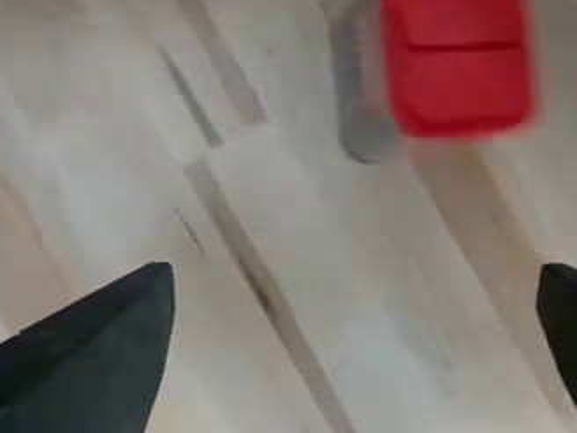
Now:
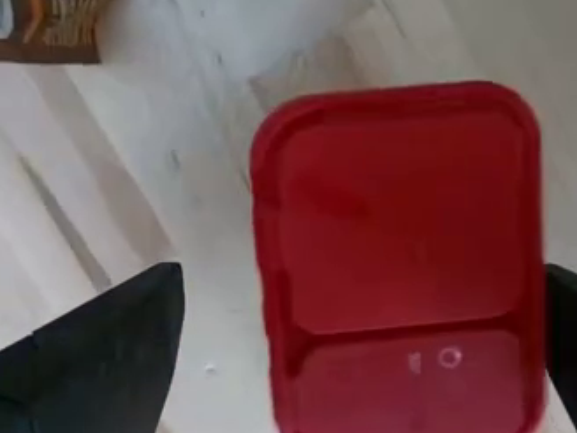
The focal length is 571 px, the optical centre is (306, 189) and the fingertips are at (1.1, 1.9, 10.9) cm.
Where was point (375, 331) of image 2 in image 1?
[449, 46]
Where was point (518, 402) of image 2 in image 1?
[525, 91]
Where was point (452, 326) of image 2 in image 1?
[488, 45]
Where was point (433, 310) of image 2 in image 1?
[477, 35]
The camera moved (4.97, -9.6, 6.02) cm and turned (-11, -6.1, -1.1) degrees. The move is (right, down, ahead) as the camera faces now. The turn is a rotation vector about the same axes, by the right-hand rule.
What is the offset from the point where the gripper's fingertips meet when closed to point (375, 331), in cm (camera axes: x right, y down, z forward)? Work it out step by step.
Same point in image 1: (449, 46)
Lens distortion: small
Without the rotation = (449, 46) rotated by (11, 6.1, 1.1) degrees = (533, -82)
Disparity in y = -82 - 331 = -413 px
Pixels from centre = -82 - 189 = -271 px
Depth = (focal length * move down - pixels from centre * move ahead) / disparity = (571 * (-9.6) - (-271) * 6.02) / (-413) = (-5481.6 - (-1631.42)) / (-413) = -3850.18 / (-413) = 9.3 cm
Right of the camera = (x - centre x) * depth / focal length = (375 - 306) * 9.3 / 571 = 1.1 cm
Down from the camera = (y - centre y) * depth / focal length = (331 - 189) * 9.3 / 571 = 2.3 cm
Offset = (right, down, depth) - fingertips = (1.1, 2.3, 9.3) - (1.1, 1.9, 10.9) = (0.0, 0.4, -1.6) cm
If I closed now, would that point be between the fingertips? yes
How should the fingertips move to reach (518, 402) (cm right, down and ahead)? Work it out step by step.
Same point in image 1: (525, 91)
Lens distortion: small
Without the rotation = (525, 91) rotated by (11, 6.1, 1.1) degrees = (616, -30)
Disparity in y = -30 - 402 = -432 px
Pixels from centre = -30 - 189 = -219 px
Depth = (focal length * move down - pixels from centre * move ahead) / disparity = (571 * (-9.6) - (-219) * 6.02) / (-432) = (-5481.6 - (-1318.38)) / (-432) = -4163.22 / (-432) = 9.6 cm
Right of the camera = (x - centre x) * depth / focal length = (518 - 306) * 9.6 / 571 = 3.6 cm
Down from the camera = (y - centre y) * depth / focal length = (402 - 189) * 9.6 / 571 = 3.6 cm
Offset = (right, down, depth) - fingertips = (3.6, 3.6, 9.6) - (1.1, 1.9, 10.9) = (2.5, 1.7, -1.3) cm
If I closed now, would that point be between the fingertips? maybe
